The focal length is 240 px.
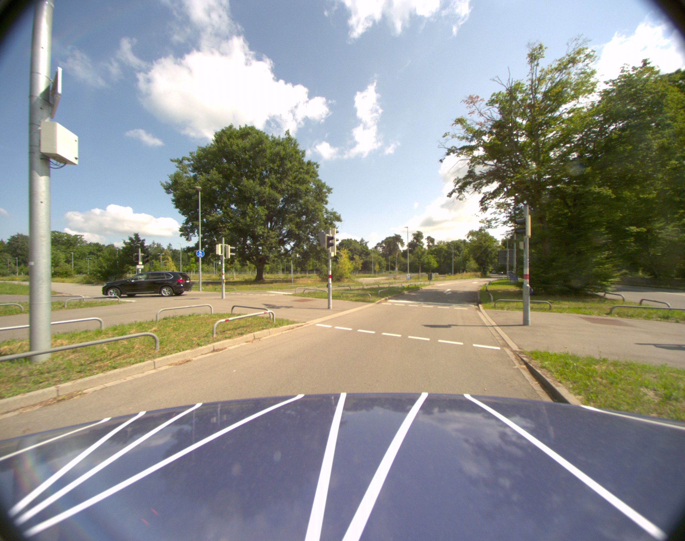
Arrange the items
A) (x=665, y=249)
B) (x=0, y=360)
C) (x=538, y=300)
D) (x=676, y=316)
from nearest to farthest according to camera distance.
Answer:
(x=0, y=360) < (x=676, y=316) < (x=538, y=300) < (x=665, y=249)

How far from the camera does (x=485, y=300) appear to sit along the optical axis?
44.6 feet

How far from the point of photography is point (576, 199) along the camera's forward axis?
14.5 m

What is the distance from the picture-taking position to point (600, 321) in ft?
27.7

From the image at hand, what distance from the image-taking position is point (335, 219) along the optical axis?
33631 millimetres

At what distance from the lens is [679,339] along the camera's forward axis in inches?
245

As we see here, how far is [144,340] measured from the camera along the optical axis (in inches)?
219

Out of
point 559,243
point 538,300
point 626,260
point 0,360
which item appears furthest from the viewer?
point 626,260

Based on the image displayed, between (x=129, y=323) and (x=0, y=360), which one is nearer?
(x=0, y=360)

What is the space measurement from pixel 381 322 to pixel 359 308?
11.2 feet

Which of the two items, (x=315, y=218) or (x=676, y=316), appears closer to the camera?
(x=676, y=316)

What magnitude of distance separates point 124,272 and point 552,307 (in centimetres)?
4413

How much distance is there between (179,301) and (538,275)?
21.1 metres

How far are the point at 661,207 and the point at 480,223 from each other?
18.5m

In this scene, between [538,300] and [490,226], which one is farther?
[490,226]

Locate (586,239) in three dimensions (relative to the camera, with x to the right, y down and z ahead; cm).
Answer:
(1360, -188, 1345)

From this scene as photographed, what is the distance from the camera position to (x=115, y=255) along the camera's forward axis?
30900 millimetres

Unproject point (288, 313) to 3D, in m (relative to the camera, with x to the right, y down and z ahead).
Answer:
(-2.24, 1.64, 9.77)

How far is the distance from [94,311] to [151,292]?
5.20 m

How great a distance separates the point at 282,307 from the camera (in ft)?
36.7

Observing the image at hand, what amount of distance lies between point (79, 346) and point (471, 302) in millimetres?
15821

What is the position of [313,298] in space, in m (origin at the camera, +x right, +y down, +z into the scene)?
(-1.83, 1.57, 14.63)

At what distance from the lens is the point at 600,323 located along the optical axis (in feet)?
26.7
